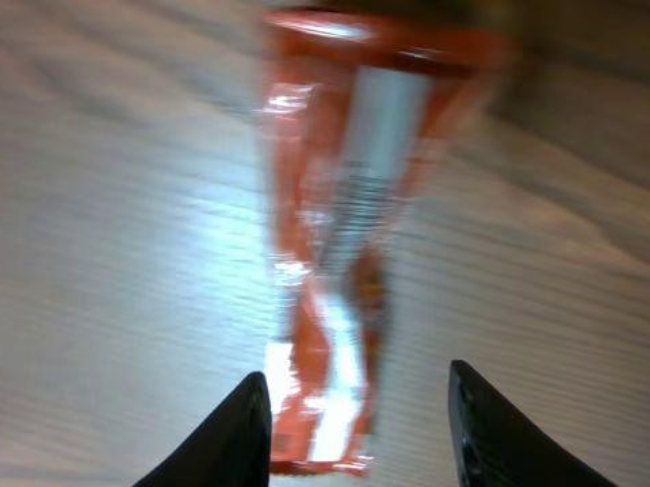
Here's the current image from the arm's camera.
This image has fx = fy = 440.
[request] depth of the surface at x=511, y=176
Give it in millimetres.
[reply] 127
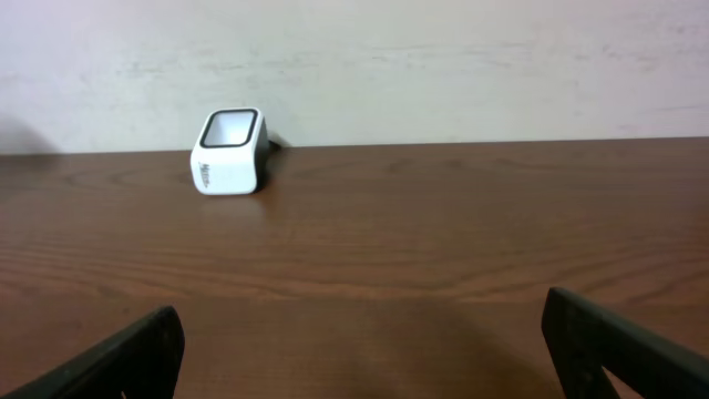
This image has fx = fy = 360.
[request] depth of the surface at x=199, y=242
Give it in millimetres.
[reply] 411
